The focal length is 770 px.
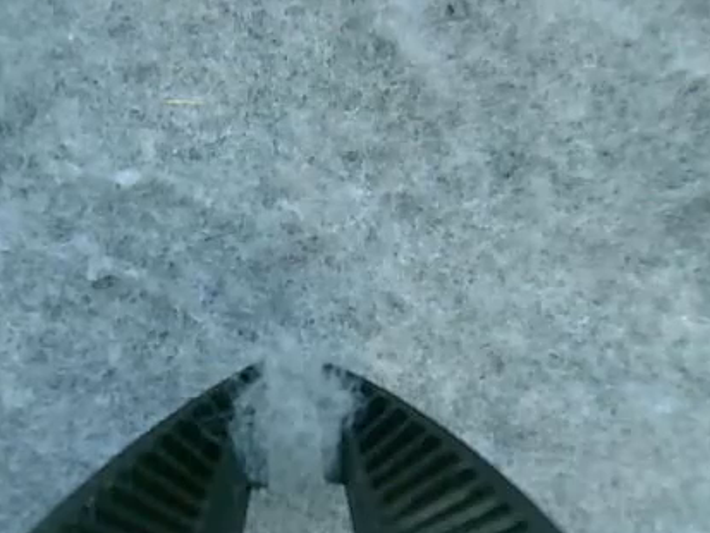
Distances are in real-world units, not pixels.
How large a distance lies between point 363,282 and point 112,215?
4.5 centimetres

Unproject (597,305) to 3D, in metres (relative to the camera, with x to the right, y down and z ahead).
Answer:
(0.040, 0.006, 0.131)

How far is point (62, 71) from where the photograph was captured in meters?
0.13

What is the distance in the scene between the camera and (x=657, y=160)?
0.13m

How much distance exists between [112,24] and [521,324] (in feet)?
0.28

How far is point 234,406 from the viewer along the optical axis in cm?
12.1

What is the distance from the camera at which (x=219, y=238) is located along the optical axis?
13.2 cm

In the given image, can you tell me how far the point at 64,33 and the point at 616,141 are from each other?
0.10 metres

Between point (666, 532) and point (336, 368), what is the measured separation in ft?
0.20

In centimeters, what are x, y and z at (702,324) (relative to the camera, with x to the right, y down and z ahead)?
(5.6, 0.9, 13.0)

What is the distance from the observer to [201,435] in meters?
0.11

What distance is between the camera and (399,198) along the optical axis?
0.432ft

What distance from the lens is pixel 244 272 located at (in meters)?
0.13

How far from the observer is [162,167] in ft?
0.43

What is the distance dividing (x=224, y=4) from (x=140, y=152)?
1.15 inches

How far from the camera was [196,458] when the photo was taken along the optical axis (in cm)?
10.8

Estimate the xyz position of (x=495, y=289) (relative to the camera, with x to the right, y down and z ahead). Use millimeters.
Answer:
(23, 4, 131)
